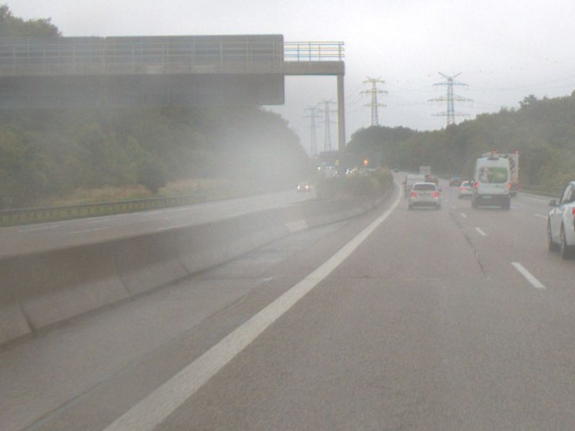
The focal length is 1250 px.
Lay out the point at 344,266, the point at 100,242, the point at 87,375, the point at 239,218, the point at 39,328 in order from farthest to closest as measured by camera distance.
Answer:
the point at 239,218, the point at 344,266, the point at 100,242, the point at 39,328, the point at 87,375

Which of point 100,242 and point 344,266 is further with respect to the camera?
point 344,266

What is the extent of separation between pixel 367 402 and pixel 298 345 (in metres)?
3.22

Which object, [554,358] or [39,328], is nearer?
[554,358]

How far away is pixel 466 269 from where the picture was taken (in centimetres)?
2263

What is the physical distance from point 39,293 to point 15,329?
4.39ft

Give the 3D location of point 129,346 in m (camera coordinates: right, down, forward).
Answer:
(-1.50, 1.20, 12.40)

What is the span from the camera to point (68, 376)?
10.3 metres

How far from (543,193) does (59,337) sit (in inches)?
490

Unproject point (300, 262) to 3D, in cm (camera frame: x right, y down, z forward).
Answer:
(27, 88, 2522)

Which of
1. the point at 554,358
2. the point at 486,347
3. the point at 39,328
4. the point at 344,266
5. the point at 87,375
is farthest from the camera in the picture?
the point at 344,266

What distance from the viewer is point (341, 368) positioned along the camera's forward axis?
412 inches

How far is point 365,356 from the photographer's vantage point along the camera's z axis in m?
11.3

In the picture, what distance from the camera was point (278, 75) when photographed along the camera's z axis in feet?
212

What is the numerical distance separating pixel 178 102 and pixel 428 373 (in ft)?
188

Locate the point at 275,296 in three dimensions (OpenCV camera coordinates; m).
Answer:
(-0.15, 1.05, 16.99)

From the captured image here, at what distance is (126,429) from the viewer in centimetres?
808

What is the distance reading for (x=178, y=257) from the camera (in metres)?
21.0

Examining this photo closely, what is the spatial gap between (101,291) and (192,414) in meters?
7.45

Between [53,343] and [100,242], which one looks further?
[100,242]

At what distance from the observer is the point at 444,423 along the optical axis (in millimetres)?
8037

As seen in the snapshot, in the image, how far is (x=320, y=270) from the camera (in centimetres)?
2276

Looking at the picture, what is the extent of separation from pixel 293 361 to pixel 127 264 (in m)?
6.94
